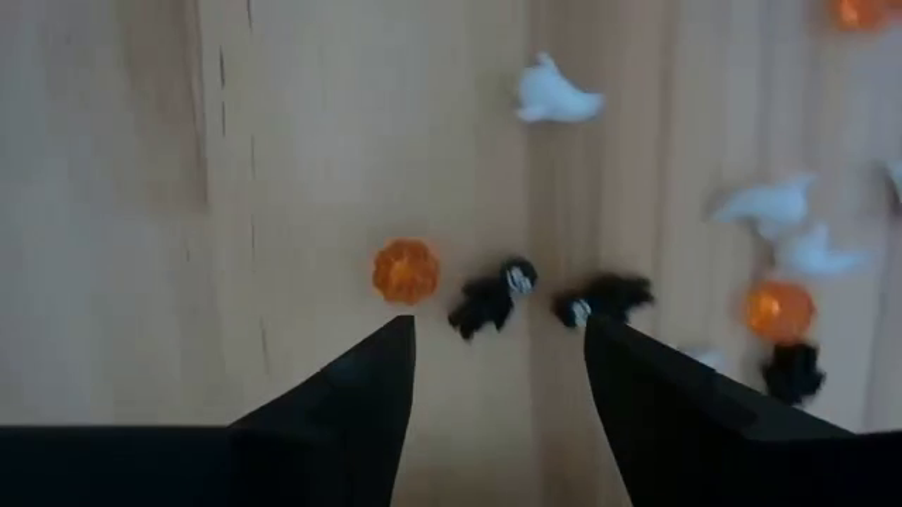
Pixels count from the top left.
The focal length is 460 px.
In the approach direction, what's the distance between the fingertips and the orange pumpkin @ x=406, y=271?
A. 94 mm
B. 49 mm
B
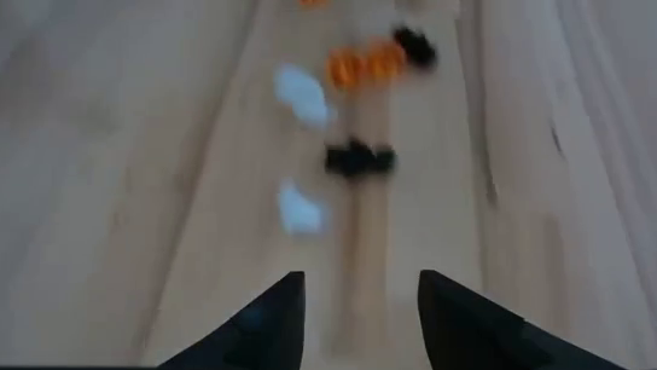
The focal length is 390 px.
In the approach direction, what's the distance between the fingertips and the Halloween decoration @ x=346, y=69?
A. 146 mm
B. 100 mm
A
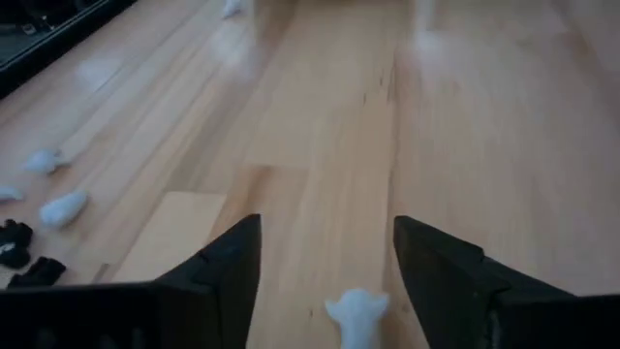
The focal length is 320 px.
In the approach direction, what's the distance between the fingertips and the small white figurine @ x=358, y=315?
5 mm
